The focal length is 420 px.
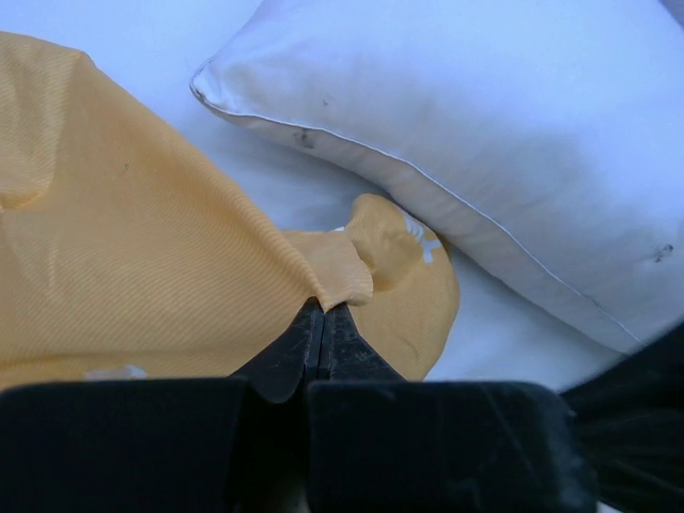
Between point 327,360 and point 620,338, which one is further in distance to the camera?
point 620,338

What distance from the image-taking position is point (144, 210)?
24.8cm

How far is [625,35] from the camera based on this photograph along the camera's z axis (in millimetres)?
298

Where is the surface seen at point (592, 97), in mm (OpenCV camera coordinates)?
(163, -108, 272)

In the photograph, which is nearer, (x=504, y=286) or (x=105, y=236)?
(x=105, y=236)

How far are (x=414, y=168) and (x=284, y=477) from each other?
254 mm

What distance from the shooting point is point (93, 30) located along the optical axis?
34.1cm

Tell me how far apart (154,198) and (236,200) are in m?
0.072

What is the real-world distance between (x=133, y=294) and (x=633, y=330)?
38.8 cm

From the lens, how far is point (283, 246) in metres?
0.180

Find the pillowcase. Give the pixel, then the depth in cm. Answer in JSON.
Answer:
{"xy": [129, 246], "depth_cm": 24.4}

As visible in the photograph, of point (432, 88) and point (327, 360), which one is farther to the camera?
point (432, 88)

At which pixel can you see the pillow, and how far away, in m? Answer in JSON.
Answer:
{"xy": [481, 128], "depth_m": 0.267}

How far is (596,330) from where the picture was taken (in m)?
0.376

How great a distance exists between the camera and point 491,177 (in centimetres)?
28.3

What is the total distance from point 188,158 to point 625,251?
307 mm

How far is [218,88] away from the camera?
0.912 feet

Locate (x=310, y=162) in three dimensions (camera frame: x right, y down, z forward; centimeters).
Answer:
(-3.1, -8.9, 37.4)

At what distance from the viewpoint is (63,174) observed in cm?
28.1
